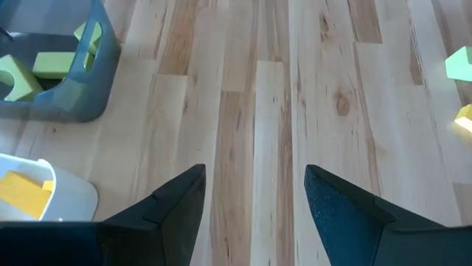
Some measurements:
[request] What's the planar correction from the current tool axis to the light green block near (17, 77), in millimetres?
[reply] Left 252 mm / up 27 mm
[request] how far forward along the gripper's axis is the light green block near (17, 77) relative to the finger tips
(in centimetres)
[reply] 16.7 cm
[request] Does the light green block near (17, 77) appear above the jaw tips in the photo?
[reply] Yes
